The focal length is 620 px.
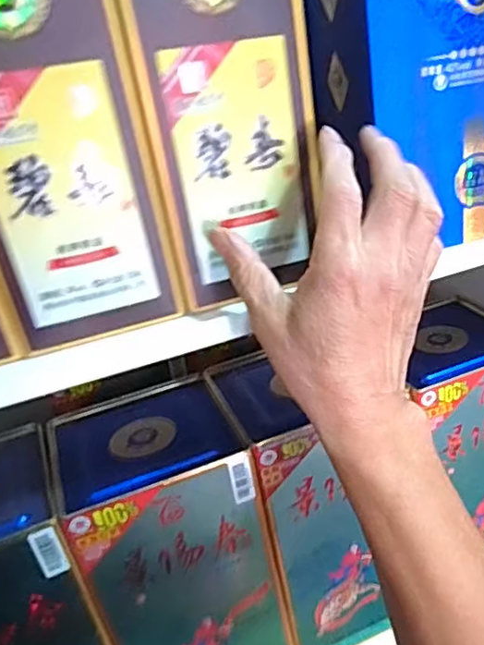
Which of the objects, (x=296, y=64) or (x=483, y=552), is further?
(x=296, y=64)

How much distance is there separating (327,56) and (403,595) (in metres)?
0.366

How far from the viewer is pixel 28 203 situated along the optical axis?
1.186 feet

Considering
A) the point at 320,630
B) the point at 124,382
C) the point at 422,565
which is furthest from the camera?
the point at 124,382

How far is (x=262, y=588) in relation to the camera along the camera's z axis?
20.15 inches

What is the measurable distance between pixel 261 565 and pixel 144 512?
0.392ft

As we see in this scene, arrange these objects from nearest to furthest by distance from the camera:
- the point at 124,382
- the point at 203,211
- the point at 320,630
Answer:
the point at 203,211 < the point at 320,630 < the point at 124,382

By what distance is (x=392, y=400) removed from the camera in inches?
13.71

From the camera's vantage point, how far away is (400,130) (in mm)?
409

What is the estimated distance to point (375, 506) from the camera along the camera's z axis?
12.81 inches

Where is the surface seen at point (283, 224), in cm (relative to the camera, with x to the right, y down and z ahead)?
(2.9, -6.2, 40.8)

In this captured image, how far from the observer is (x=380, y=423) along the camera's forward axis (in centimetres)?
33.8

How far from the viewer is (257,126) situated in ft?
1.260

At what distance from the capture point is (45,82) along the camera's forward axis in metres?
0.343

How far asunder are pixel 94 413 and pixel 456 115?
38.1 centimetres

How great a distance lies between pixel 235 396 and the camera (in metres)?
0.538

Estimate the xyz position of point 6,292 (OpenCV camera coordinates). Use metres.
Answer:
(-0.133, -0.015, 0.378)

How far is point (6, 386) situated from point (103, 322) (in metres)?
0.068

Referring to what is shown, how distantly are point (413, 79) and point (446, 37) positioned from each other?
0.105 feet

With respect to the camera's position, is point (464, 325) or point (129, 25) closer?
point (129, 25)

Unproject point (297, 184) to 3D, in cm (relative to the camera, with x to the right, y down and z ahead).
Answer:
(3.8, -8.7, 40.3)

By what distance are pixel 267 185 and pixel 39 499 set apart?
276mm

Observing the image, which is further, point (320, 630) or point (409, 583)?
point (320, 630)
